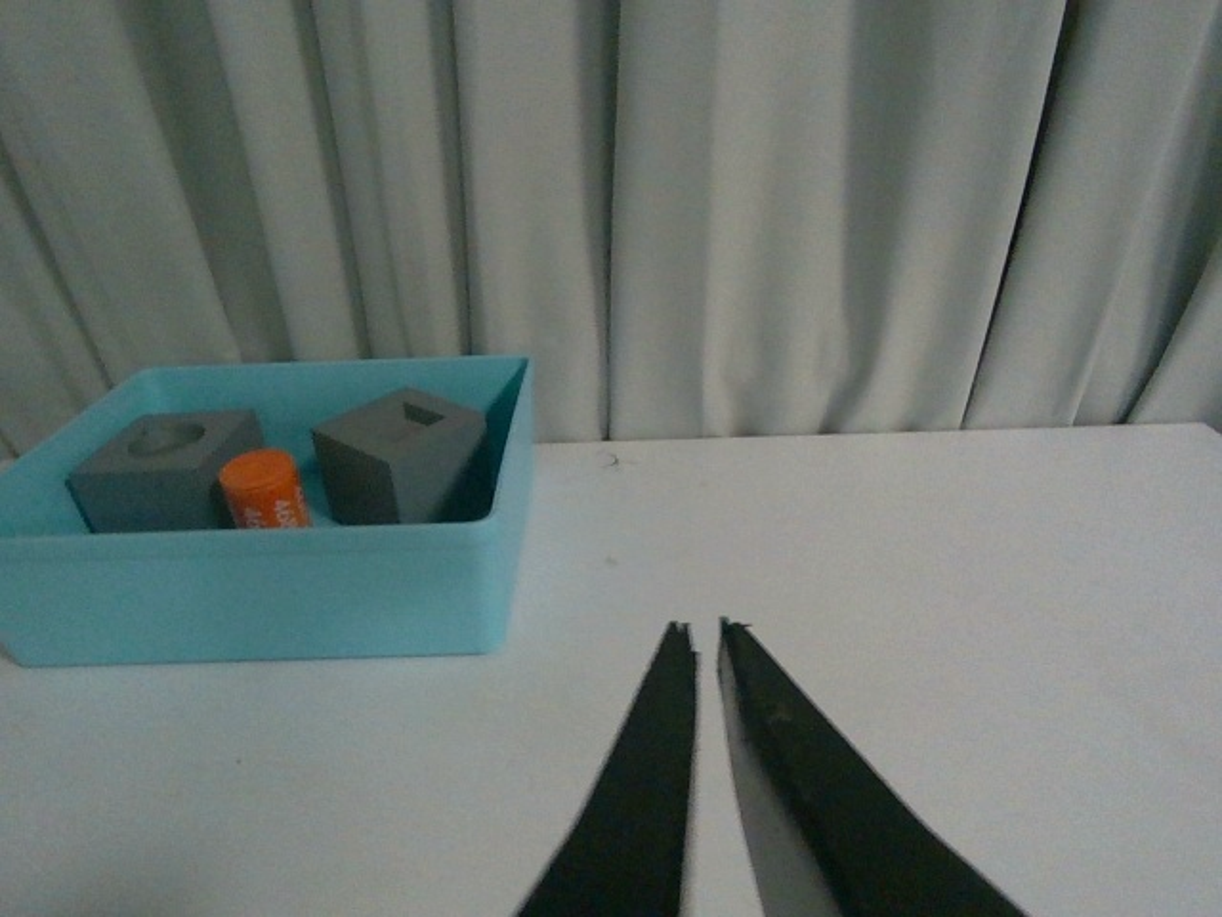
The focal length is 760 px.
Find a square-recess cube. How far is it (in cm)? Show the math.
Pixel: (396, 457)
Endpoints: (318, 458), (475, 453)
Size in the image = sqrt((475 - 318)^2 + (458 - 453)^2) = 157 px
Real size: about 11.1 cm
Distance from the camera = focal length * real size / size in the image = 760 * 11.1 / 157 = 53.7 cm
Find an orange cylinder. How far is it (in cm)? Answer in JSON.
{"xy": [260, 482], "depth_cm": 48.6}
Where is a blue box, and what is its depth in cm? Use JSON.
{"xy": [329, 591], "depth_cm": 42.7}
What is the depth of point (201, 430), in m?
0.56
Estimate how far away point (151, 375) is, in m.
0.61
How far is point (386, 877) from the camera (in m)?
0.35
